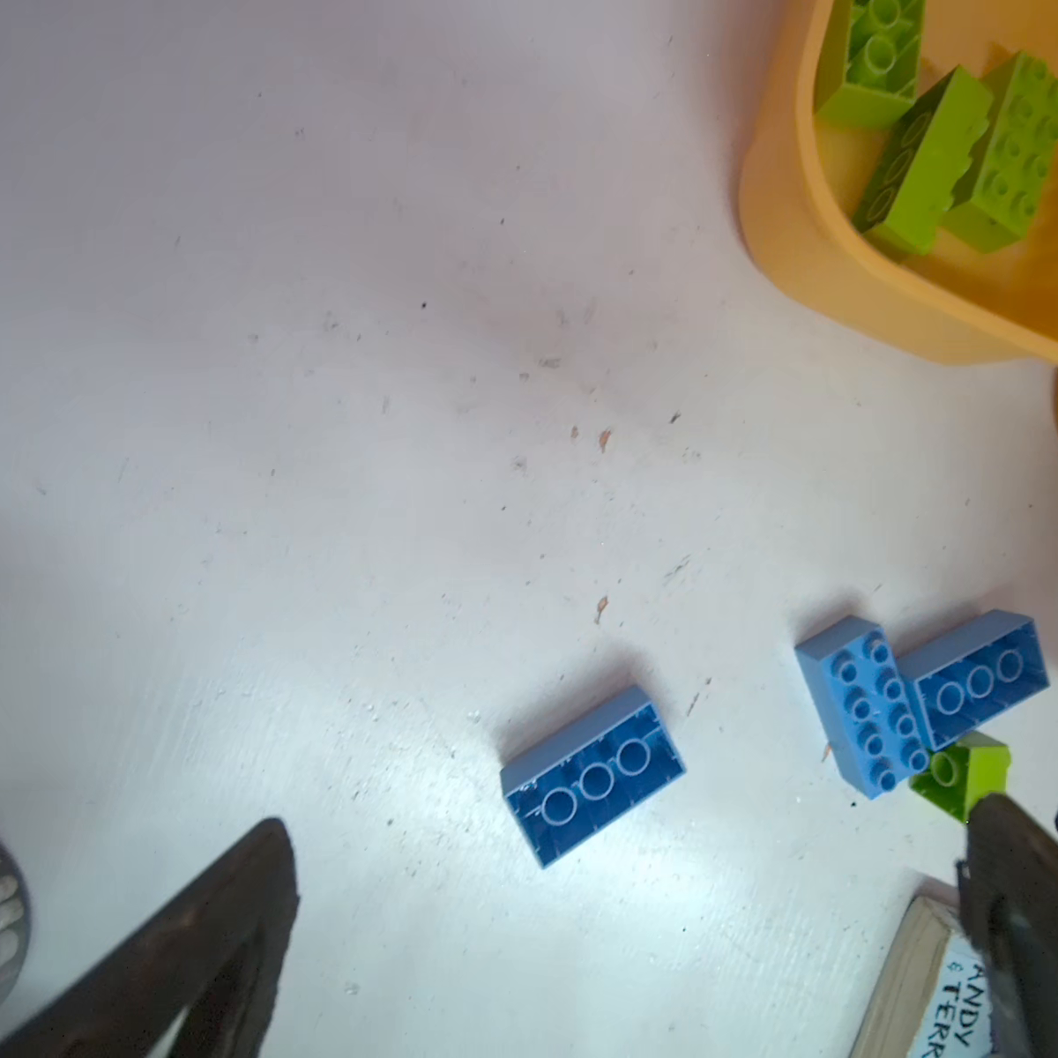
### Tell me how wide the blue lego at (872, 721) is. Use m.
0.035 m

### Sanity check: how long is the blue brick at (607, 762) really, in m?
0.063 m

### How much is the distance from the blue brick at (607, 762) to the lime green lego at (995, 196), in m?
0.262 m

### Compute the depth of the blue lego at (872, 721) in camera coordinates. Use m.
0.248 m

